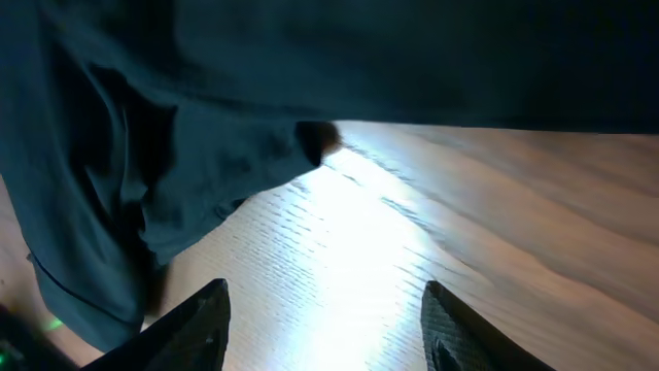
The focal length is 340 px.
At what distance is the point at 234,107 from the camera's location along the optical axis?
166mm

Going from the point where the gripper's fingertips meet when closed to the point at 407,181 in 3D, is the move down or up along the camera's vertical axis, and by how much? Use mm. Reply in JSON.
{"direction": "up", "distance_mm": 36}

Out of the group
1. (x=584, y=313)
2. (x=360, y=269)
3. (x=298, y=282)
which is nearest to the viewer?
(x=584, y=313)

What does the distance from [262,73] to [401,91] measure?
6.6 cm

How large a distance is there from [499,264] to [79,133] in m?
0.247

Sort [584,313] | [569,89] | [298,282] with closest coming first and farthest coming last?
1. [569,89]
2. [584,313]
3. [298,282]

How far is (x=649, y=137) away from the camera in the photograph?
4.38 inches

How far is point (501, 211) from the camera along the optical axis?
0.457 ft

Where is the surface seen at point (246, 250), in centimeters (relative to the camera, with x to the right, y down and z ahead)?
(-5.1, 4.2, 21.1)

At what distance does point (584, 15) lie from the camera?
0.107 m

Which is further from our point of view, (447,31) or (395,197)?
(395,197)

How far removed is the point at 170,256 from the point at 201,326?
178mm

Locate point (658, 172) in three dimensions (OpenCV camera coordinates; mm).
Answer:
(114, -4, 114)

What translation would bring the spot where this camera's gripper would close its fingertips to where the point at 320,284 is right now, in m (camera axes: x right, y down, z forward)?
(-0.003, 0.024, 0.101)

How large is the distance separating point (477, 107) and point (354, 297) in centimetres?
11.8

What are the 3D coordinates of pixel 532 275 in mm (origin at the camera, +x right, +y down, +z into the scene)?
(89, 40, 143)

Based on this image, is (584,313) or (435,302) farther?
(584,313)

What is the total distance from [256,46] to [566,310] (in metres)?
0.180

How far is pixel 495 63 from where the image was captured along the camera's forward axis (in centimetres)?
12.1

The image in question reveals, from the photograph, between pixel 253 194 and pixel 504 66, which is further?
pixel 253 194

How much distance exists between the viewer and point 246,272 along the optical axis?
0.219 meters

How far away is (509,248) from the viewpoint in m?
0.143

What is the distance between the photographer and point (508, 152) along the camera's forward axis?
13.1 centimetres

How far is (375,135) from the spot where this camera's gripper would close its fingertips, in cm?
8.3

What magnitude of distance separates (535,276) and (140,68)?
8.53 inches

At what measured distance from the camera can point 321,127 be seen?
0.528ft

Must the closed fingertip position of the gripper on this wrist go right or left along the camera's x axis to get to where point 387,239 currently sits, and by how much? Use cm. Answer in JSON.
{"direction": "right", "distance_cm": 3.1}
